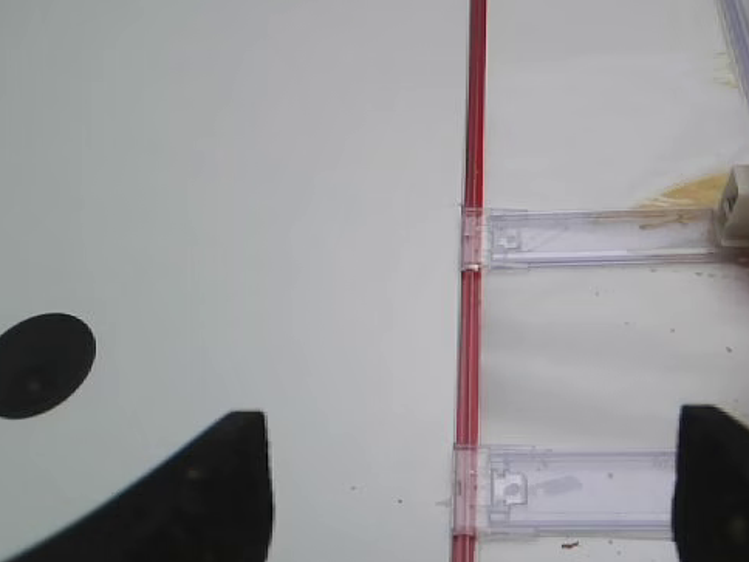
The red strip at pixel x=468, y=406 lies roughly 24 cm from the fingertips.
